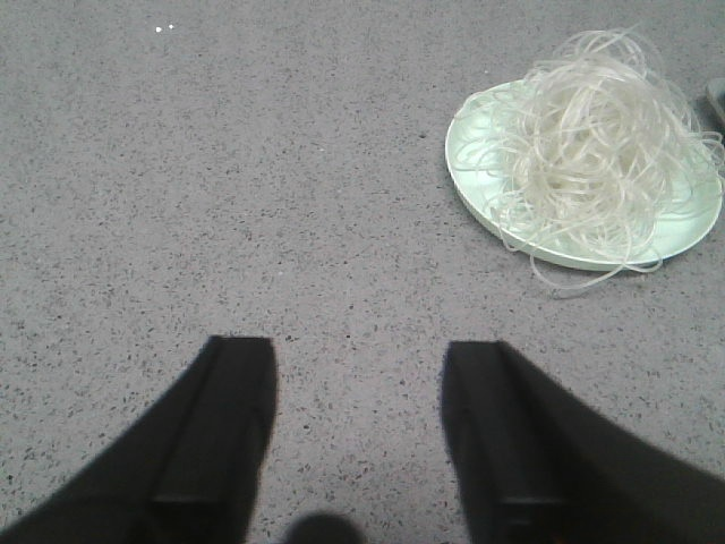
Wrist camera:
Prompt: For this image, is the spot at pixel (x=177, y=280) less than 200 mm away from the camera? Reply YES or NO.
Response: NO

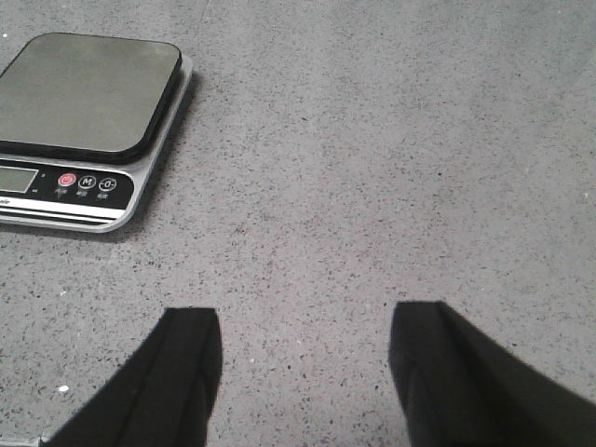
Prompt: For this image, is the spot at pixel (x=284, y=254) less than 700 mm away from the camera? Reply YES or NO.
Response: YES

